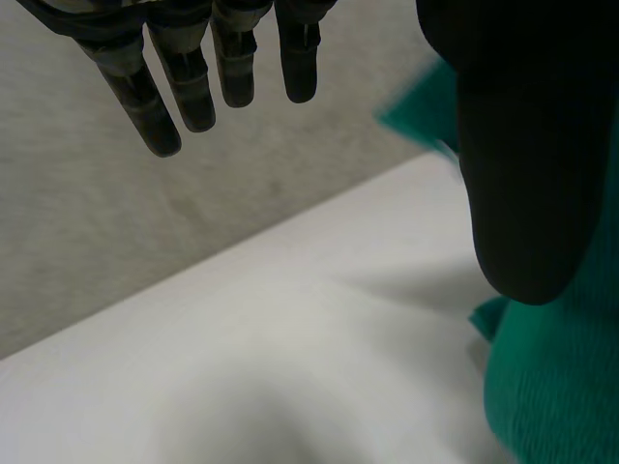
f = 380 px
The spot at pixel (359, 117) sits deeper in the scene than the spot at pixel (131, 223), by twenty-two centimetres.
The 3D distance between the spot at pixel (359, 117) and the spot at pixel (131, 223) comes to fifty-three centimetres.
Checking the spot at pixel (230, 155) against the spot at pixel (59, 271), the farther from the camera turns out to be the spot at pixel (230, 155).
